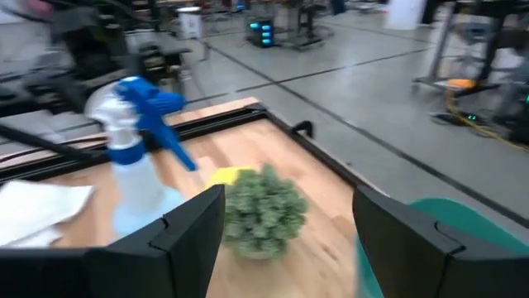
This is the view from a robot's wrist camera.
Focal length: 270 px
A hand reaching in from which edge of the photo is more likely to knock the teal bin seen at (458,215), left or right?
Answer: right
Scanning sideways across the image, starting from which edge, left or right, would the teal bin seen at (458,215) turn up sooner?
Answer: right
